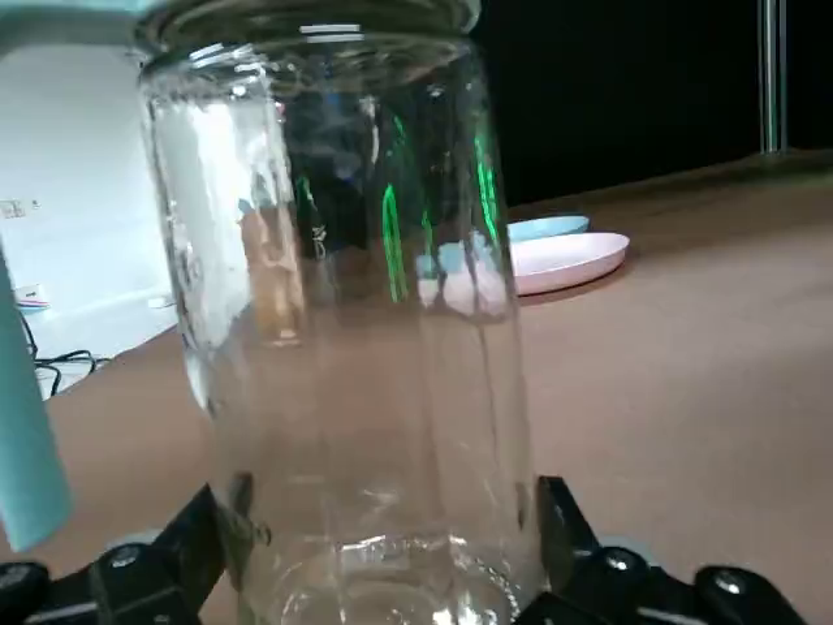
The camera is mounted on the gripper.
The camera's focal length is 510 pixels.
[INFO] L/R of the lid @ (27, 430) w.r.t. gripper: Left
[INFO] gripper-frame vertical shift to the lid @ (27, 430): 30 millimetres up
